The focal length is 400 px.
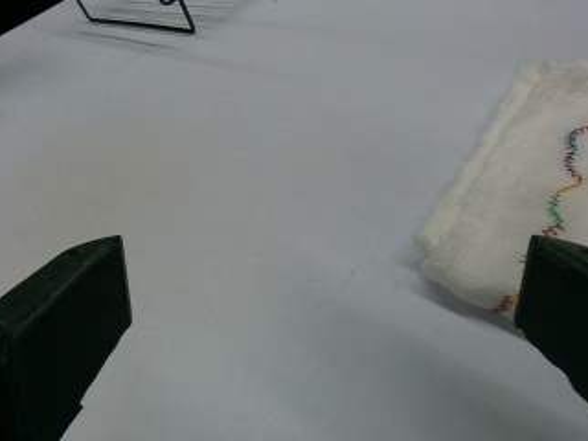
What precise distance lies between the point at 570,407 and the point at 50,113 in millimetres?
389

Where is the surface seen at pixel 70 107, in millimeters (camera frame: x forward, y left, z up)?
(331, 189, 96)

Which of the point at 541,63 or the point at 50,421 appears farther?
the point at 541,63

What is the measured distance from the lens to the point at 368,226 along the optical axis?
177mm

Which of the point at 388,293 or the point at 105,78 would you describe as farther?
the point at 105,78

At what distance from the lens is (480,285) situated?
0.459 feet

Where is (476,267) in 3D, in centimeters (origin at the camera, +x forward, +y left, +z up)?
(14.9, -6.8, -1.7)

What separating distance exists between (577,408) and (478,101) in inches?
6.04

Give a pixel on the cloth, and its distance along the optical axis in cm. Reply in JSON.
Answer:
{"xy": [576, 197], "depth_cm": 16.2}

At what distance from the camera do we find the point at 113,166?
0.256m

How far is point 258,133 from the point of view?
9.53 inches

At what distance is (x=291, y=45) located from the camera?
306 millimetres

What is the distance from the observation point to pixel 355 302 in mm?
154

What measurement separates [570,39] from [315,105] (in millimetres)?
149

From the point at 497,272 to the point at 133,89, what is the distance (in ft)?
0.987

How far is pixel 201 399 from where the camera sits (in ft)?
0.469

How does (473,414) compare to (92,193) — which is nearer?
(473,414)

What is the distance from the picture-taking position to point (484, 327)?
0.137m
